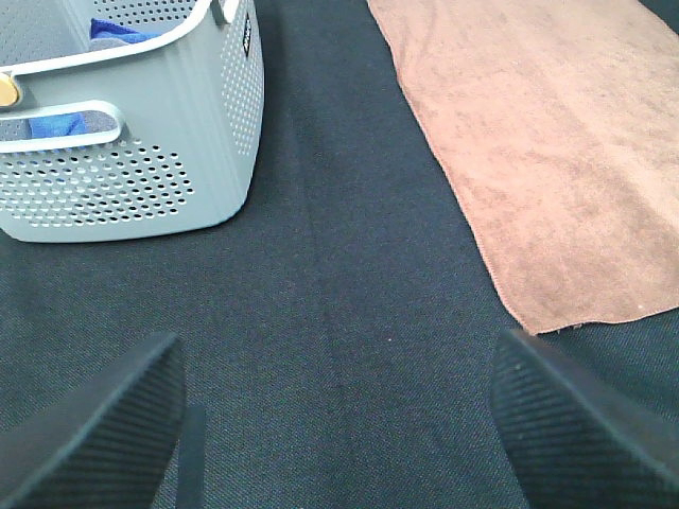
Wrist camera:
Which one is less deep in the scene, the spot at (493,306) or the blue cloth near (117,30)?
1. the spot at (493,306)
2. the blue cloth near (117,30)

1

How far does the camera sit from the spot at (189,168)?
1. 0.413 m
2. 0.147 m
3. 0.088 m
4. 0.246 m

1

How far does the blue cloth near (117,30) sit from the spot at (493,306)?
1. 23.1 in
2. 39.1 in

1

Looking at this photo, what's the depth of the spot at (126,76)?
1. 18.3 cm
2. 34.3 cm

2

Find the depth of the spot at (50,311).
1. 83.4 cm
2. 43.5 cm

2

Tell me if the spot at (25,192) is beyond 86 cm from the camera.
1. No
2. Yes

1

